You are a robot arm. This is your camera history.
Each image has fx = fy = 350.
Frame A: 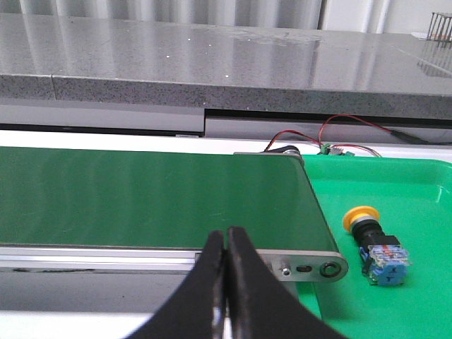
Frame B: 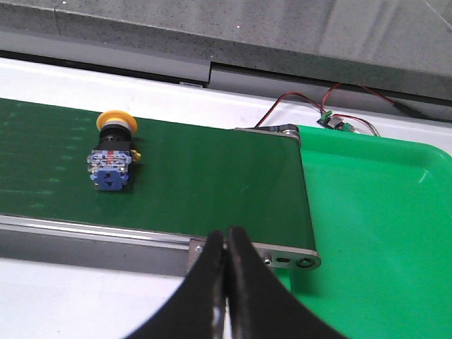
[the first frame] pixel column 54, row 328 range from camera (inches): 10.7
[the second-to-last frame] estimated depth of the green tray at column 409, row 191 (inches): 18.0
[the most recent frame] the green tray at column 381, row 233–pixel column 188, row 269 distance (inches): 9.1
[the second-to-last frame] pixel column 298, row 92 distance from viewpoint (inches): 20.8
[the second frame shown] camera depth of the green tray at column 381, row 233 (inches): 15.8
